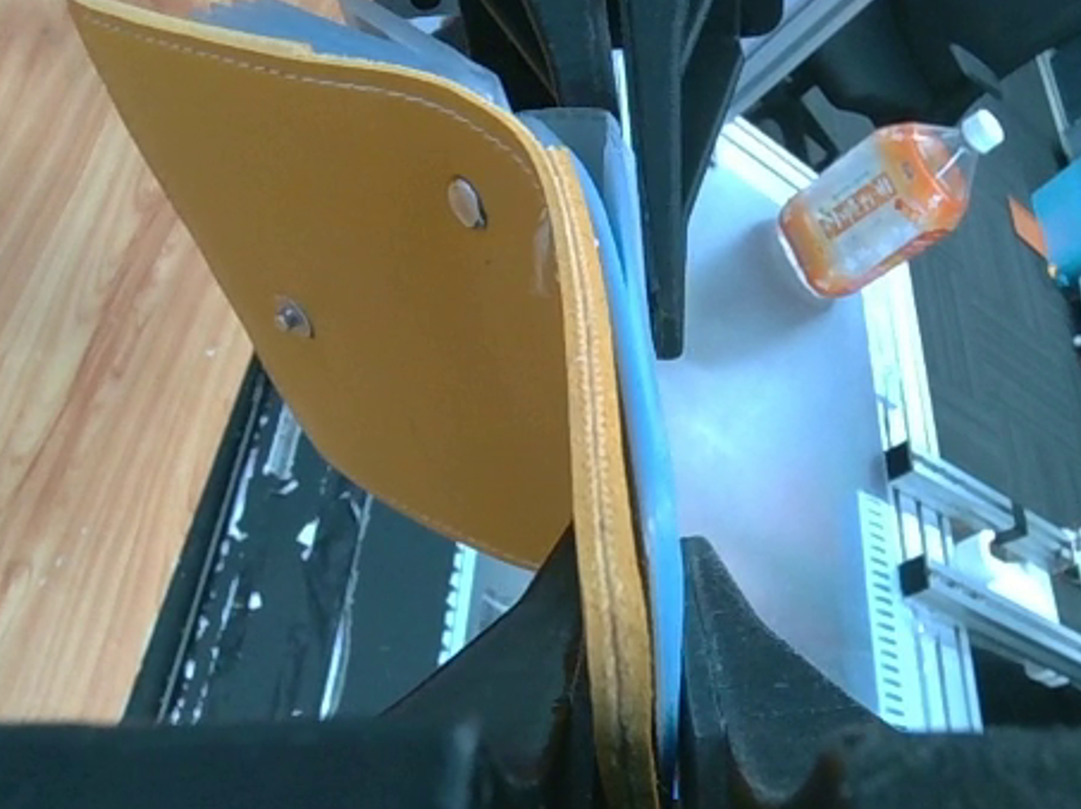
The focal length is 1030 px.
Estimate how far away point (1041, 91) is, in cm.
513.7
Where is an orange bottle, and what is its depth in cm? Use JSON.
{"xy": [879, 208], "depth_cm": 85.3}
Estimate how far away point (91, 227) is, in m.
0.494
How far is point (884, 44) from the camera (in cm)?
244.1
